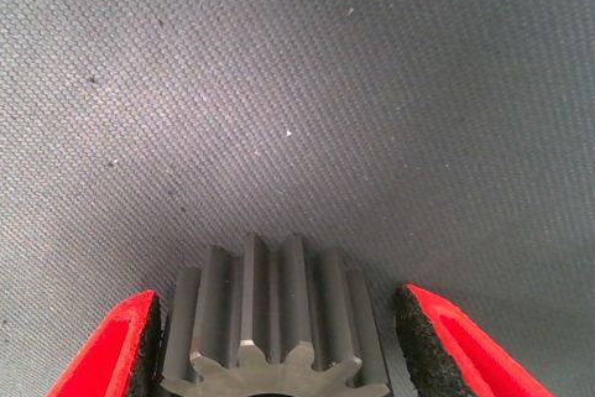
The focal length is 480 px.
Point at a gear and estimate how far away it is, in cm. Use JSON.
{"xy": [275, 377], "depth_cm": 7.3}
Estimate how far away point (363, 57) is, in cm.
6.7
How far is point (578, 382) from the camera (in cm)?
10.9
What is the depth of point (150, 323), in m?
0.09
